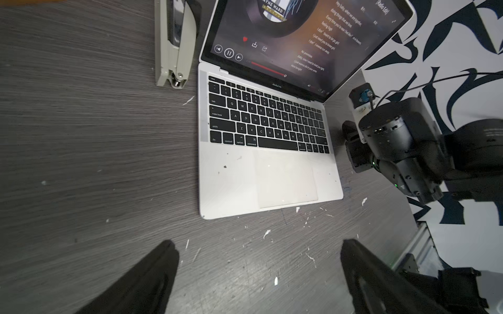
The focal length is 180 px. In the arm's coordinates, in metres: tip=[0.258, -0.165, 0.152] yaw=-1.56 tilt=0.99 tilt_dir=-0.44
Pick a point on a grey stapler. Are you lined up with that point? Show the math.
Grey stapler: at (174, 46)
Going straight down, the gripper lands at: (190, 238)
Offset right in the image ~ -0.058 m
Offset up in the image ~ 0.212 m
Image right, in the arm's axes = (cos(yaw), sin(yaw)) = (cos(-1.56), sin(-1.56)) = (0.011, -1.000)
Image up, in the arm's axes = (-sin(yaw), cos(yaw)) = (1.000, 0.011)
Move = offset right * image right + offset up * image up = -0.058 * (0.011, -1.000) + 0.212 * (1.000, 0.011) = (0.211, 0.060) m
Target = tip + move = (0.258, -0.165) + (0.211, 0.060) = (0.469, -0.105) m
Length of the move = sqrt(0.211**2 + 0.060**2) = 0.219 m
Lined up (within 0.02 m)? 0.219 >= 0.02, so no
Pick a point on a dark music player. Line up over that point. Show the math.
Dark music player: at (285, 41)
Going straight down, the gripper lands at: (190, 238)
Offset right in the image ~ 0.084 m
Offset up in the image ~ 0.258 m
Image right, in the arm's axes = (cos(yaw), sin(yaw)) = (cos(-1.56), sin(-1.56)) = (0.011, -1.000)
Image up, in the arm's axes = (-sin(yaw), cos(yaw)) = (1.000, 0.011)
Move = offset right * image right + offset up * image up = 0.084 * (0.011, -1.000) + 0.258 * (1.000, 0.011) = (0.259, -0.081) m
Target = tip + move = (0.258, -0.165) + (0.259, -0.081) = (0.517, -0.246) m
Length of the move = sqrt(0.259**2 + (-0.081)**2) = 0.271 m
Lined up to begin with (within 0.02 m)? 0.271 >= 0.02, so no
